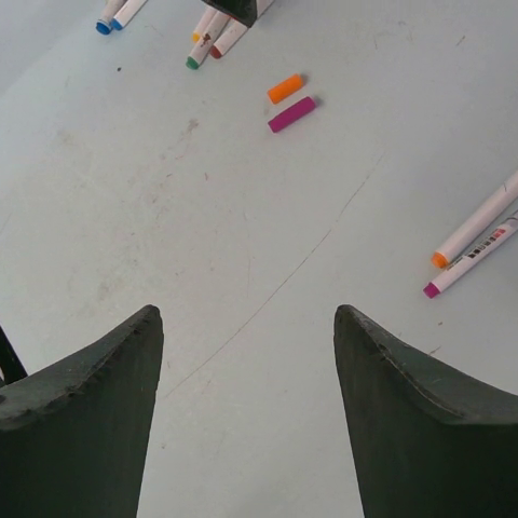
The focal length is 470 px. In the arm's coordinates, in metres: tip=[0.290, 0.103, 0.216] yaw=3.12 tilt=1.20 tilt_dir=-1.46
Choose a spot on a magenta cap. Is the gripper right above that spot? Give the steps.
Magenta cap: at (303, 107)
Going straight down, the gripper lands at: (338, 361)
Offset right in the picture: about -0.014 m
Offset up in the picture: about 0.207 m
Picture right, in the arm's axes = (cos(yaw), sin(yaw)) = (cos(3.12), sin(3.12)) = (-1.000, 0.022)
Picture up, in the arm's axes = (-sin(yaw), cos(yaw)) = (-0.022, -1.000)
Move = offset right * picture right + offset up * picture up = -0.014 * (-1.000, 0.022) + 0.207 * (-0.022, -1.000) = (0.009, -0.207) m
Goal = tip + move = (0.290, 0.103) + (0.009, -0.207) = (0.299, -0.104) m
Distance to move = sqrt(0.009^2 + (-0.207)^2) = 0.207 m
Lined up (within 0.02 m)? 0.207 >= 0.02, so no
